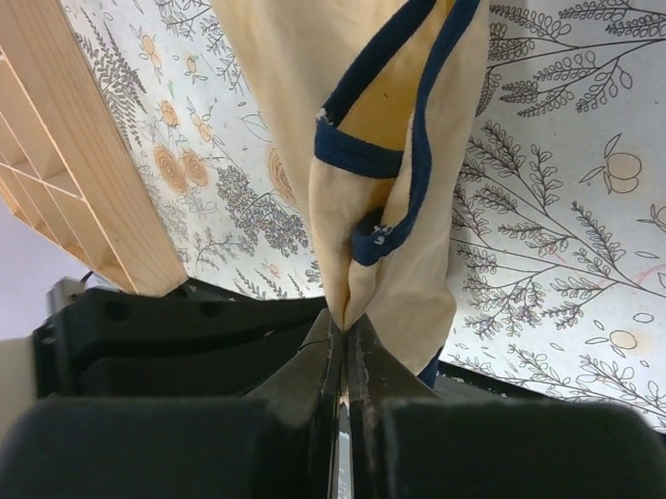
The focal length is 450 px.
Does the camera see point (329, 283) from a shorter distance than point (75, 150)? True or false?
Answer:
true
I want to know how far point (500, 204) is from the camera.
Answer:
about 6.7 inches
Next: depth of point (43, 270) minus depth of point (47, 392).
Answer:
about 23.9 inches
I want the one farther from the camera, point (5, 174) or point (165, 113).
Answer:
point (5, 174)
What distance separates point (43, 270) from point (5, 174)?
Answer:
about 8.2 inches
